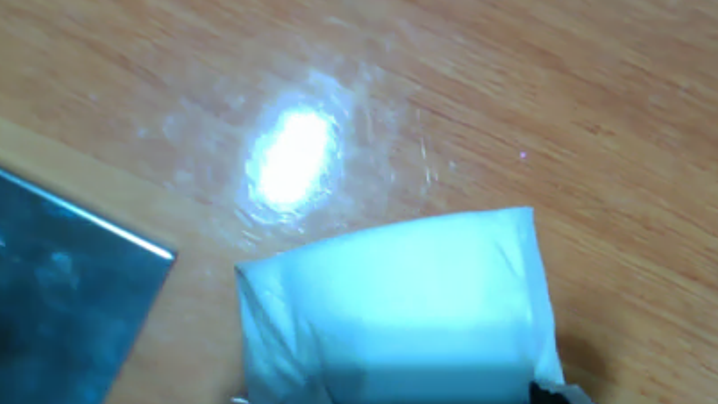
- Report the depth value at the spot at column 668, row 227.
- Roughly 0.307 metres.
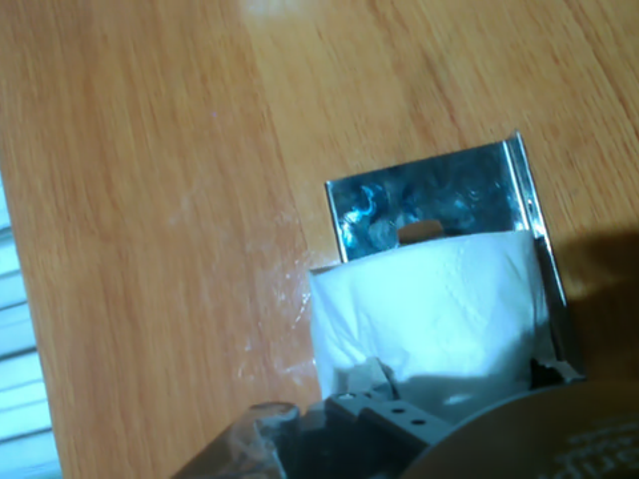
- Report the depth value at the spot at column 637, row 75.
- Roughly 0.293 metres.
